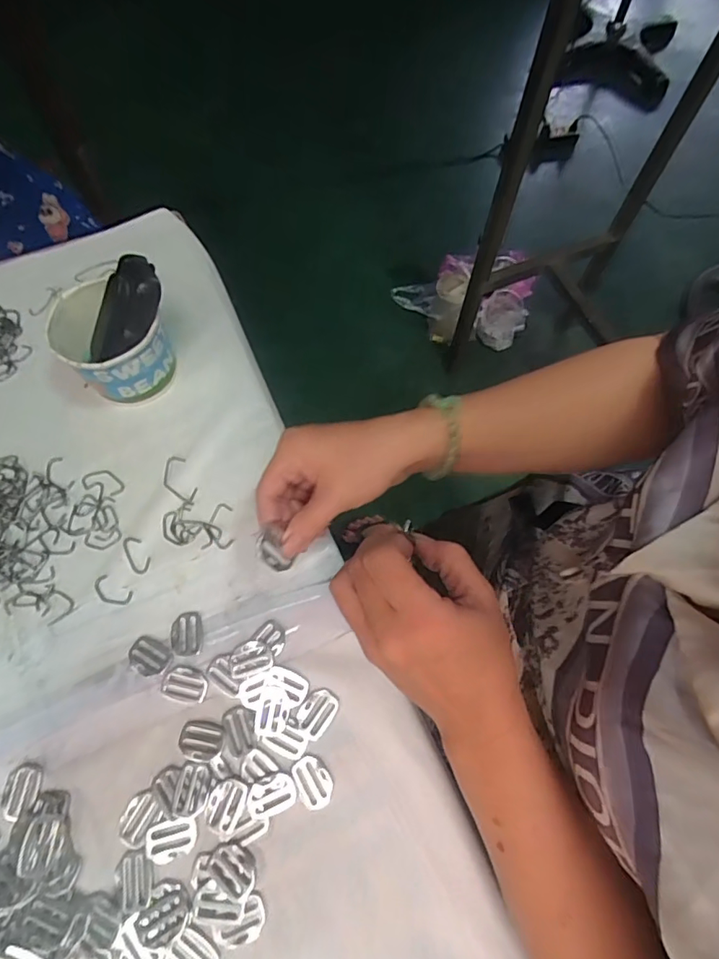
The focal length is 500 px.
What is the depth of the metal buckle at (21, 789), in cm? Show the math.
Opposite edges: (31, 762), (10, 823)
Real span ≈ 4.5 cm
Span in pixels = √((31 − 10)² + (823 − 762)²) = 65 px
Depth = focal length × real span / span in pixels = 500 × 4.5 / 65 = 34.6 cm
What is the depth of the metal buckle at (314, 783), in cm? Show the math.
Opposite edges: (304, 756), (323, 808)
Real span ≈ 4.0 cm
Span in pixels = √((323 − 304)² + (808 − 756)²) = 55 px
Depth = focal length × real span / span in pixels = 500 × 4.0 / 55 = 36.4 cm
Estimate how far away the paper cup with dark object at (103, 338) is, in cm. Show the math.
Opposite edges: (125, 255), (124, 403)
Real span ≈ 13.1 cm
Span in pixels = √((125 − 124)² + (403 − 255)²) = 148 px
Depth = focal length × real span / span in pixels = 500 × 13.1 / 148 = 44.3 cm
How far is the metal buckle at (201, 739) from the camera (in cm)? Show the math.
Opposite edges: (178, 741), (223, 741)
Real span ≈ 3.3 cm
Span in pixels = 223 − 178 = 45 px
Depth = focal length × real span / span in pixels = 500 × 3.3 / 45 = 36.7 cm
